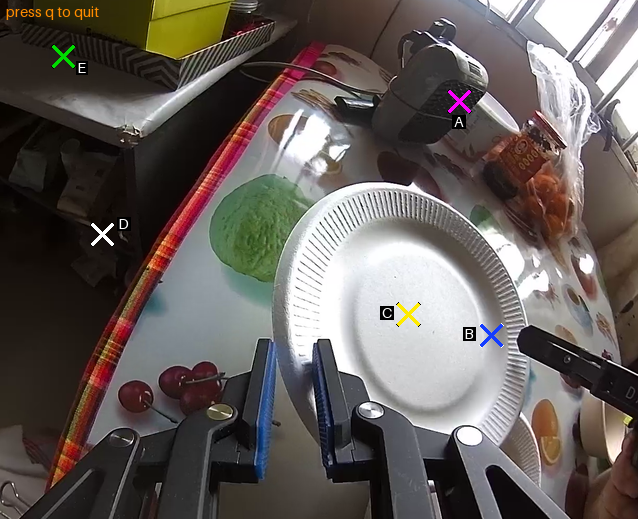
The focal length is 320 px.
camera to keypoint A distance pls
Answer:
0.290 m.
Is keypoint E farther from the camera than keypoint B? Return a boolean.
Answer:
True
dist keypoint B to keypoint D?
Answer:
0.528 m.
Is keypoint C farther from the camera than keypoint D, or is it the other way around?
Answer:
Keypoint D.
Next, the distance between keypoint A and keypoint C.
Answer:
0.255 m.
